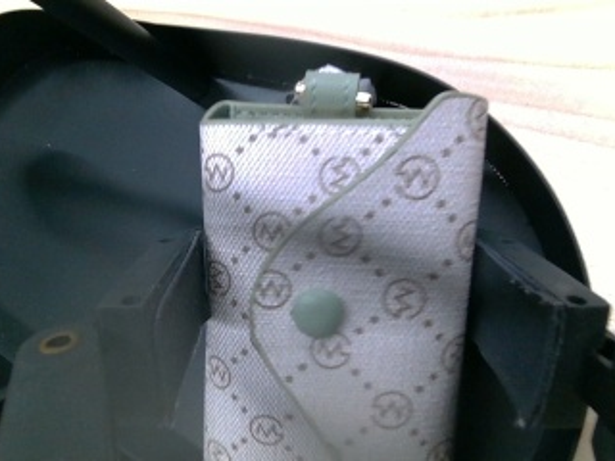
The width across the snap works out to 10 mm.
The distance of the snap seen at (318, 314) from the grey wallet seen at (337, 250) is about 13 mm.
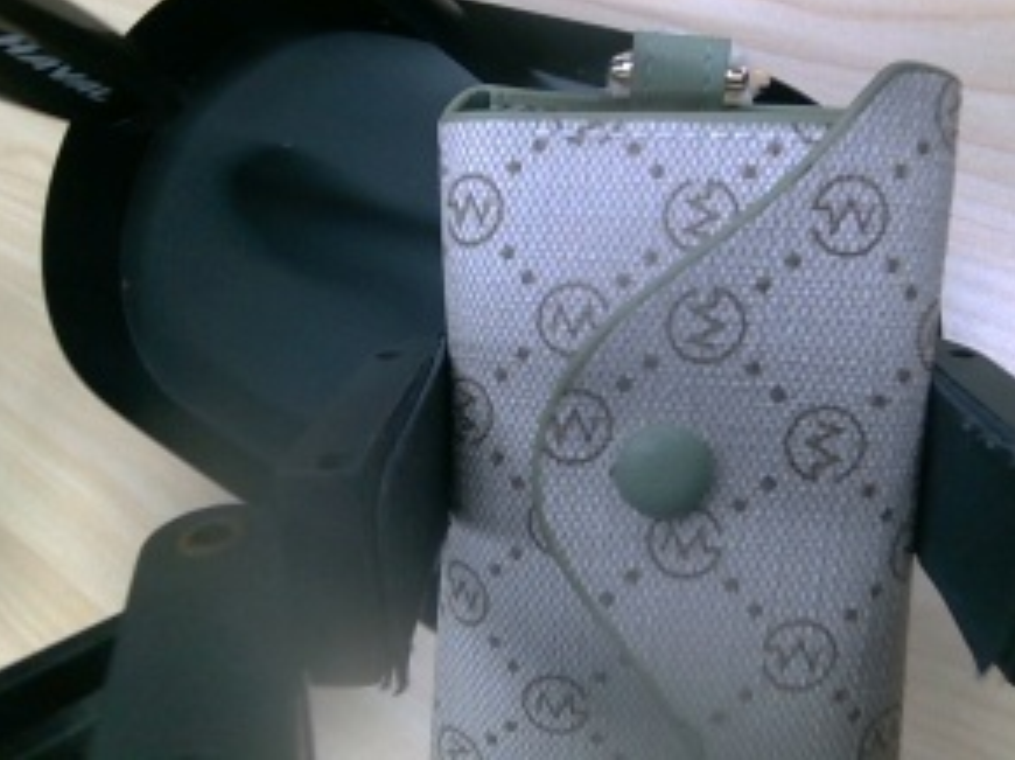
The width across the grey snap button works out to 10 mm.
The distance of the grey snap button seen at (663, 467) from the grey pouch seen at (691, 429) is about 5 mm.
